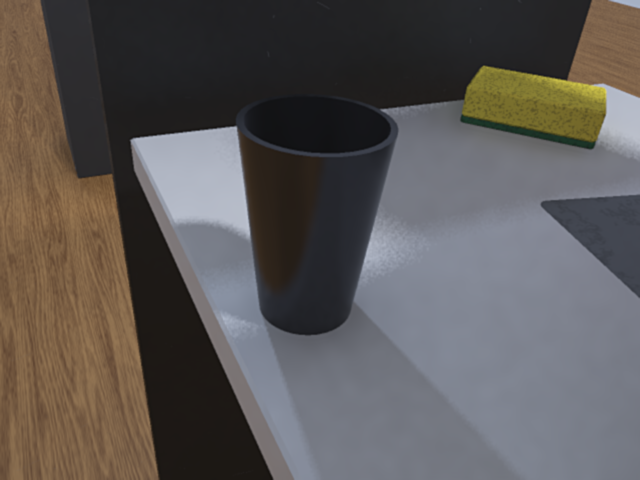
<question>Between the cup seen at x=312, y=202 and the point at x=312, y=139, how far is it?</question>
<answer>about 2.3 inches</answer>
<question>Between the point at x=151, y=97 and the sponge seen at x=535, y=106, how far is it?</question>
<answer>about 12.7 inches</answer>
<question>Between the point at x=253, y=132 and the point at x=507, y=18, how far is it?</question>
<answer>about 18.3 inches</answer>
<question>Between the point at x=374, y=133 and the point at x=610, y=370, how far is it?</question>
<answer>about 6.0 inches</answer>
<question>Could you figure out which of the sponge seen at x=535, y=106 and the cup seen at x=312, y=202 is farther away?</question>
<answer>the sponge</answer>
